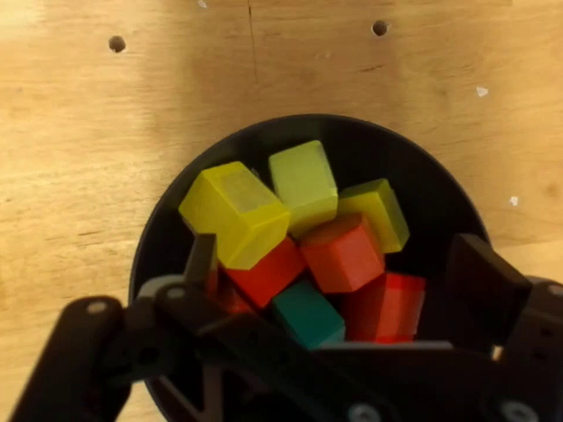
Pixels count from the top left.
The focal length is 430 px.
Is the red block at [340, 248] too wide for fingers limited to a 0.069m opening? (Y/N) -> N
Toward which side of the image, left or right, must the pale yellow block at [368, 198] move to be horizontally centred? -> left
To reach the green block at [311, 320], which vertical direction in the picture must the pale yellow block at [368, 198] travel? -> down
